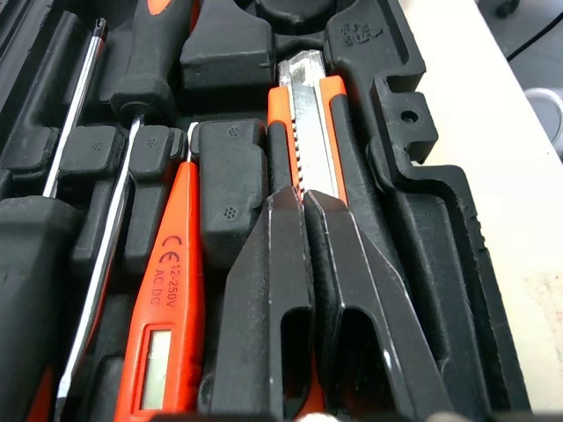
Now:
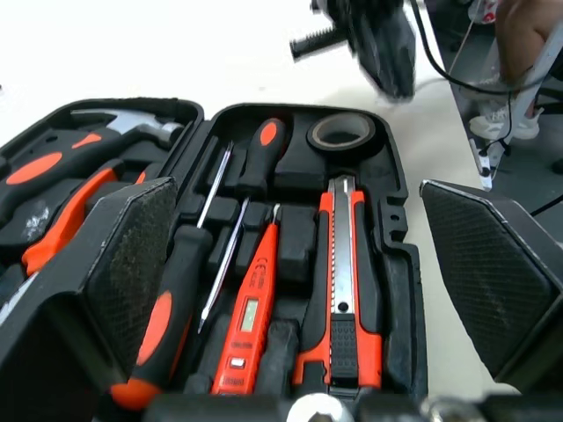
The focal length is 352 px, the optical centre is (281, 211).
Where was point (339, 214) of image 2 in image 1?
[304, 124]
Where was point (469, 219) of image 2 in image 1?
on the gripper
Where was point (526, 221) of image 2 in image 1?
on the gripper
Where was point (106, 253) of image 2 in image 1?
on the gripper
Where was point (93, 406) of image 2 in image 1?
on the gripper
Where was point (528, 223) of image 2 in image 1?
on the gripper
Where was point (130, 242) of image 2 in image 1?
on the gripper
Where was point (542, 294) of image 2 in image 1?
on the gripper
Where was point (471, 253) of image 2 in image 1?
on the gripper
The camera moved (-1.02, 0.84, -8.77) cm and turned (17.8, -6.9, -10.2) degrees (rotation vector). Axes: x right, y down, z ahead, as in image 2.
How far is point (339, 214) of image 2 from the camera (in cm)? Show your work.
Same point in image 1: (304, 124)
Lens distortion: small
Corrected for the turn = (304, 124) rotated by (-17.8, 6.9, 10.2) degrees = (351, 243)
Disparity in y = 243 − 214 = 29 px
Pixels from centre = 243 − 211 = 32 px
Depth = (focal length × move down − pixels from centre × move ahead) / disparity = (352 × 0.84 − 32 × (-8.77)) / 29 = (295.68 − (-280.64)) / 29 = 576.32 / 29 = 19.9 cm
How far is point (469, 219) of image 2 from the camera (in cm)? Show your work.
Same point in image 1: it moves with the camera, so can't triangulate
Depth ≈ 7.7 cm
